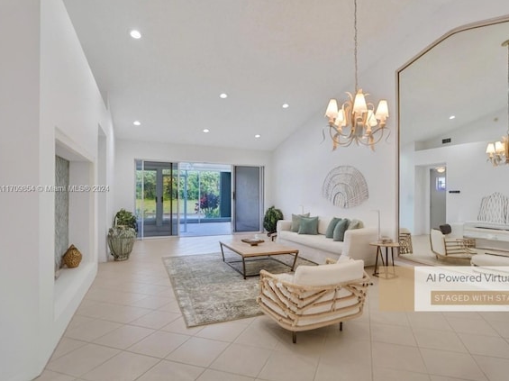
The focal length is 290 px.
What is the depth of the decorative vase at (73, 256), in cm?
395.5
